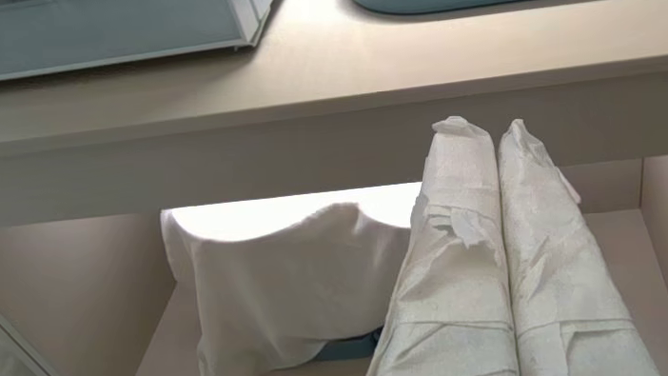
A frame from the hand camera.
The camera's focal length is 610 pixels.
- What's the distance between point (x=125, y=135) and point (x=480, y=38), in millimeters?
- 317 mm
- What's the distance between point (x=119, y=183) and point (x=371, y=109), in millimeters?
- 257 mm
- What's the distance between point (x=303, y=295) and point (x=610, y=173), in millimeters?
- 535 mm
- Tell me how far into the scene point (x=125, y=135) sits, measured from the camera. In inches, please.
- 22.4 in
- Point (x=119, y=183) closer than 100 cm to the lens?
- yes
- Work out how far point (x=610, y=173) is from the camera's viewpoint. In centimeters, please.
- 96.4 cm
